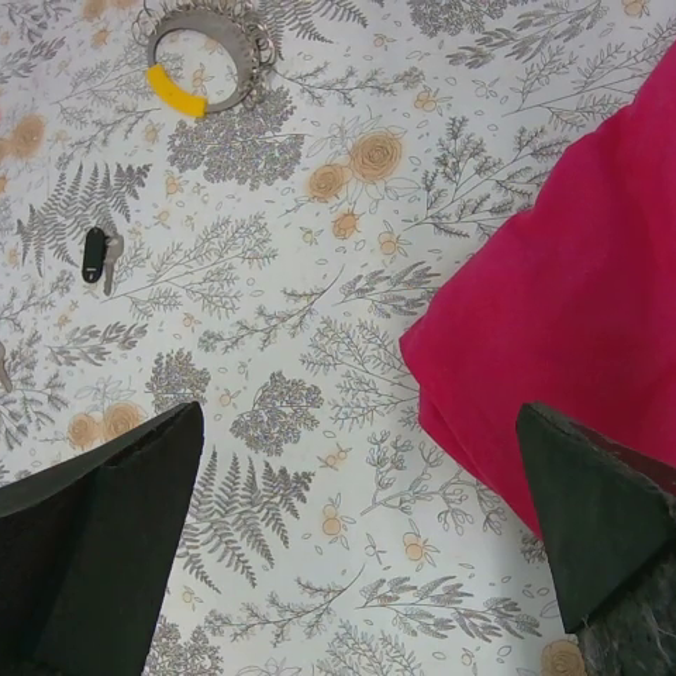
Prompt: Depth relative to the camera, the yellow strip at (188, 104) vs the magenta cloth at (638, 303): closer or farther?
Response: farther

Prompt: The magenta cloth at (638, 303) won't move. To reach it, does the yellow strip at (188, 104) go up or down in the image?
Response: down

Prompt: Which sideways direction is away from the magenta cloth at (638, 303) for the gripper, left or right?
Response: left

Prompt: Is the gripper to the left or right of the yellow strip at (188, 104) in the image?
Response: right

